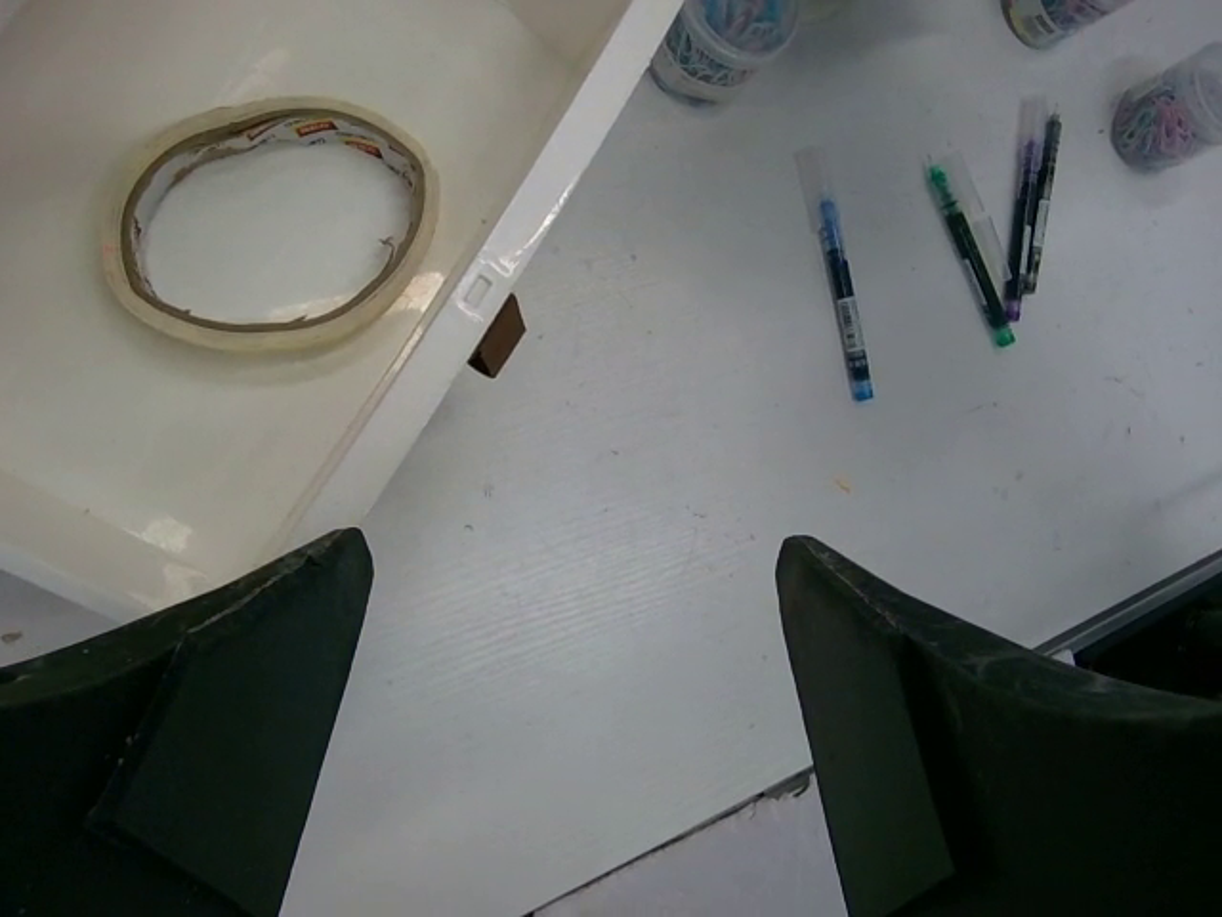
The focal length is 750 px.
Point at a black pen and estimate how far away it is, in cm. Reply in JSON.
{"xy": [1054, 123], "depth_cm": 46.4}
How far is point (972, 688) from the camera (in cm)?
7.4
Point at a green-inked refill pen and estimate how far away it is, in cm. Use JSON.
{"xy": [974, 237], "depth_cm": 44.3}
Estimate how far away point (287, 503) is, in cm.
25.5
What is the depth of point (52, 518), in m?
0.226
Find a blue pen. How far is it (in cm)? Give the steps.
Pixel: (812, 163)
Opposite edges: (807, 148), (868, 400)
Apparent size = √((868 − 807)² + (400 − 148)²) = 259 px
True size ≈ 14.4 cm
Distance = focal length × true size ÷ apparent size = 750 × 14.4 ÷ 259 = 41.7 cm
